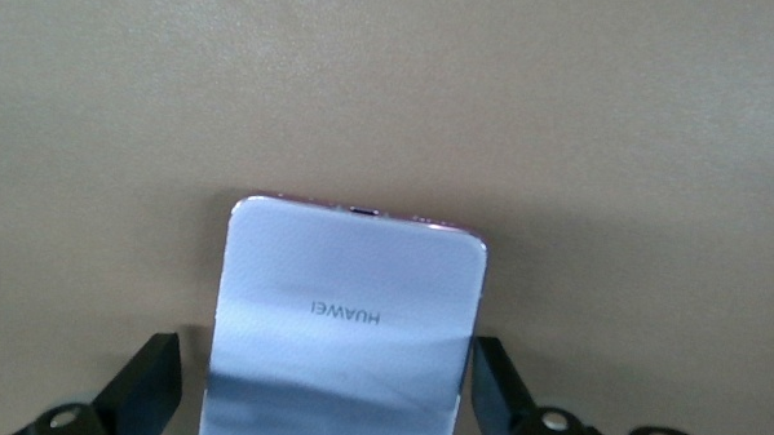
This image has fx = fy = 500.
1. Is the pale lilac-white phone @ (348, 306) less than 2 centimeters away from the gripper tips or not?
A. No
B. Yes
A
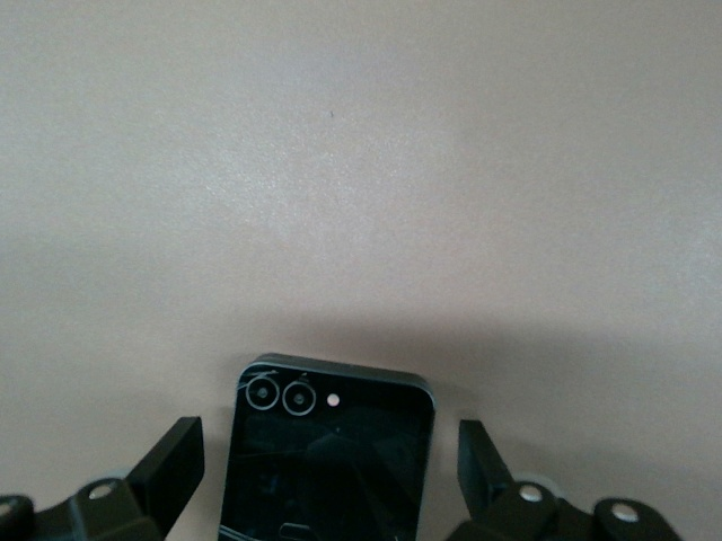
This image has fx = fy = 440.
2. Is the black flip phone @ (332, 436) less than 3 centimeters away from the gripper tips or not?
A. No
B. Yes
B
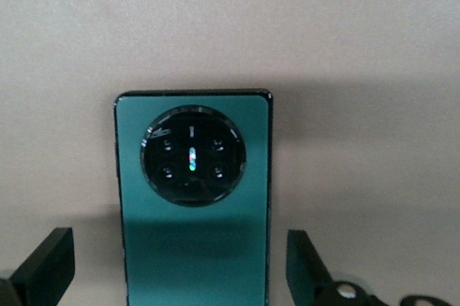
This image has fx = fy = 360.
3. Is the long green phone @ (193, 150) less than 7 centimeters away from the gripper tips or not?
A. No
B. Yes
B
